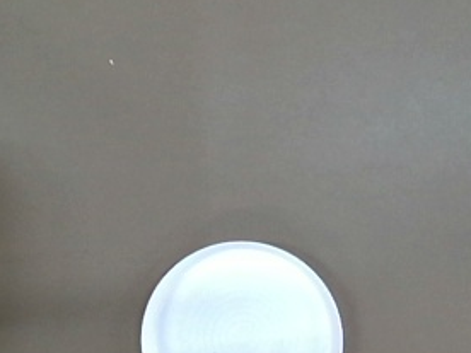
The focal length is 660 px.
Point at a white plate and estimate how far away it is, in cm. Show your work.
Pixel: (241, 316)
Edges: (142, 341), (342, 341)
Apparent size = 342 - 142 = 200 px
Actual size ≈ 18.3 cm
Distance = focal length * actual size / apparent size = 660 * 18.3 / 200 = 60.4 cm
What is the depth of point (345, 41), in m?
0.59
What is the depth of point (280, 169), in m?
0.61
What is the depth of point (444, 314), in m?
0.61
